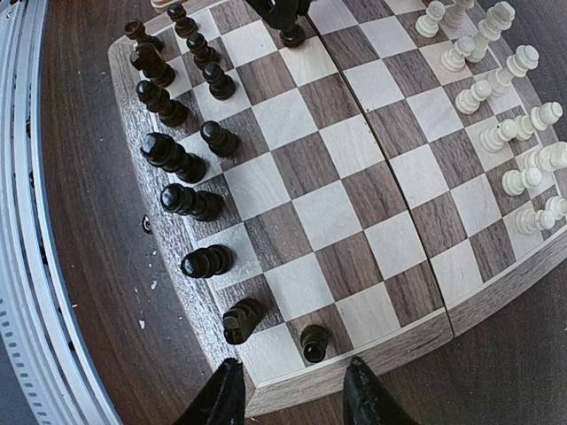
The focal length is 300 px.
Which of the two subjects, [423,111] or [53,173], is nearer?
[423,111]

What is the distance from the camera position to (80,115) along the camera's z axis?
0.682 feet

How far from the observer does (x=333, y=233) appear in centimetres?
16.2

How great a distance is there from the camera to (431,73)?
0.165 meters

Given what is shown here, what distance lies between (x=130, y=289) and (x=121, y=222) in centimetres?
4.9

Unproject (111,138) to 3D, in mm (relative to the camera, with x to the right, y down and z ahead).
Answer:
(-138, -56, 203)

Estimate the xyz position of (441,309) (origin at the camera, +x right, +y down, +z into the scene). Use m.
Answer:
(0.089, 0.058, 0.153)

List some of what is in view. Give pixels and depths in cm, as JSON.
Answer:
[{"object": "dark pawn", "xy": [314, 342], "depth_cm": 13.6}, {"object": "dark rook", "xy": [241, 320], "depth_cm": 12.9}]

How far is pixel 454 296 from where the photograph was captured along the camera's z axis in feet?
0.504

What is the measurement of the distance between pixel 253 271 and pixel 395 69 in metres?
0.149

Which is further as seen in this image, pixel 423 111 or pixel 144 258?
pixel 144 258

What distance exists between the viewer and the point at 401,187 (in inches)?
6.33

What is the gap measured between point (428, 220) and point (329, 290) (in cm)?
6.9

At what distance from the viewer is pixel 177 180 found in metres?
0.170

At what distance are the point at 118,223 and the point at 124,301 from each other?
58 millimetres

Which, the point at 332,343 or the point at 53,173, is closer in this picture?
the point at 332,343

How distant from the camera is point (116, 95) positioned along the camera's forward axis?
180 millimetres

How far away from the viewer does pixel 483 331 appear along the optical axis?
0.174 meters
